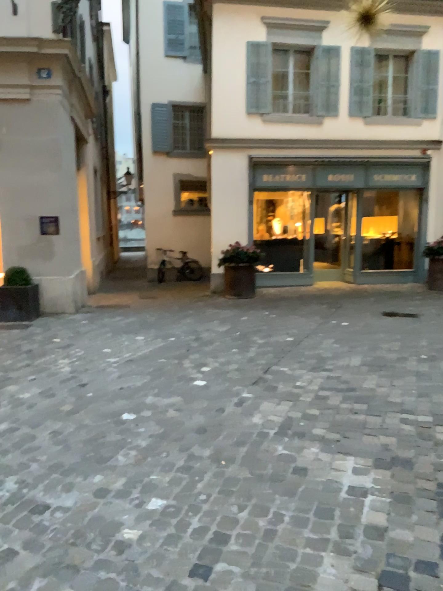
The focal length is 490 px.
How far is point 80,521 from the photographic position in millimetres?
2266

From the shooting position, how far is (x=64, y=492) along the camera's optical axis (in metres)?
2.51

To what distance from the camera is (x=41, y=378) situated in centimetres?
428

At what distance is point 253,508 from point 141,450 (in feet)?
2.89

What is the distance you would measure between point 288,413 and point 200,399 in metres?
0.69

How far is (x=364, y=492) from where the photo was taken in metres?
2.46

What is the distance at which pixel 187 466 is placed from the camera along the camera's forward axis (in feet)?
9.02

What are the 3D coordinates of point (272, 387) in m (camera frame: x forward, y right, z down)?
(4.00, 0.42, 0.80)

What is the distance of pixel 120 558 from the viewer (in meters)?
2.02

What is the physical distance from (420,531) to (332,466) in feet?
1.99

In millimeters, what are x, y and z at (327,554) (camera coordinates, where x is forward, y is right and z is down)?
(2031, 441, 1091)

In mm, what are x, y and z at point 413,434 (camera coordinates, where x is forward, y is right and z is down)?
(3068, 1197, 902)

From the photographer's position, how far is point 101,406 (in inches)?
143

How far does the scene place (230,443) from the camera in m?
3.02

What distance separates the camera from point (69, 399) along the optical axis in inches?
149

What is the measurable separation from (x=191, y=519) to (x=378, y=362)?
9.43 feet
